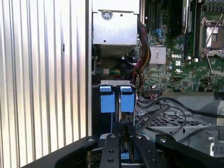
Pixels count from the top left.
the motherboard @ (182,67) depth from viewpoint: 13.9 inches
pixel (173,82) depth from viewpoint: 13.9 inches
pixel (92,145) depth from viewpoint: 3.8 inches
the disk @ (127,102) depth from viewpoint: 8.2 inches
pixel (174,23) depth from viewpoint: 12.1 inches
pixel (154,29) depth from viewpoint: 13.3 inches
